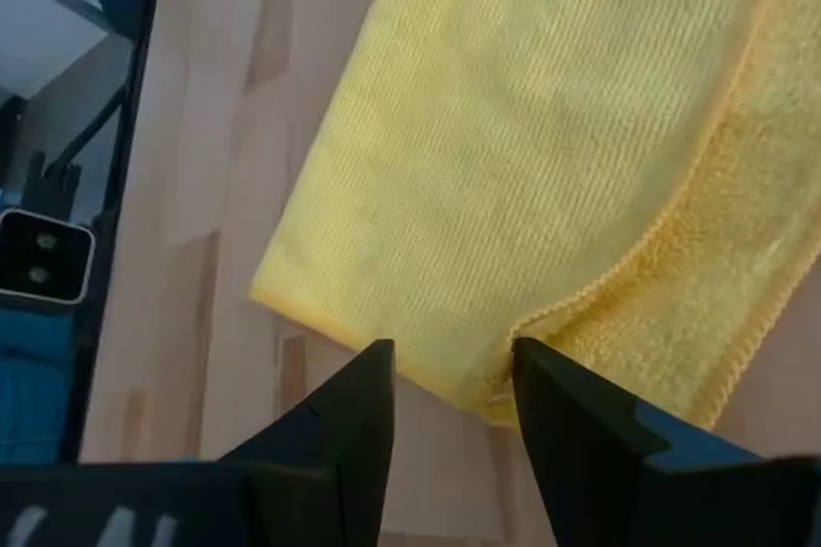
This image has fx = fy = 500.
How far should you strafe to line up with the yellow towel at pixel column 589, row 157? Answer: For the yellow towel: 3.7cm right.
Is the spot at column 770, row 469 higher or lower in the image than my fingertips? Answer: The spot at column 770, row 469 is lower in the image.
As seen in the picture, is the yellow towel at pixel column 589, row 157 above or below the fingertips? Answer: The yellow towel at pixel column 589, row 157 appears above the fingertips in the picture.
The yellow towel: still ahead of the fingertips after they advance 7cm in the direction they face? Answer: No
